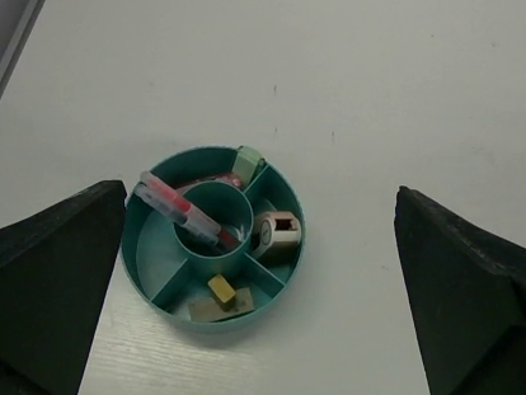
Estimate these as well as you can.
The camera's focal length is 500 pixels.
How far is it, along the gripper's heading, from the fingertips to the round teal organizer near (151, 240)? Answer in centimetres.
13.6

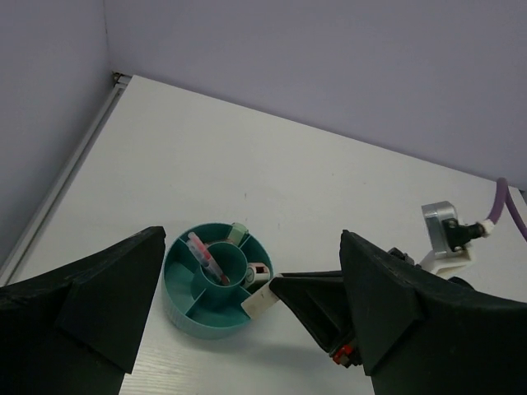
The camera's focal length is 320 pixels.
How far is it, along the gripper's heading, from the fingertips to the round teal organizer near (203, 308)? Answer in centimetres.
9.1

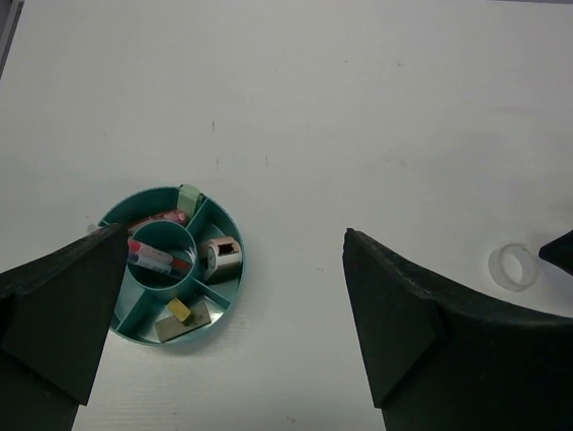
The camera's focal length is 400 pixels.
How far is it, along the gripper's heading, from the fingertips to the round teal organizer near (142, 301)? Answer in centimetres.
6.8

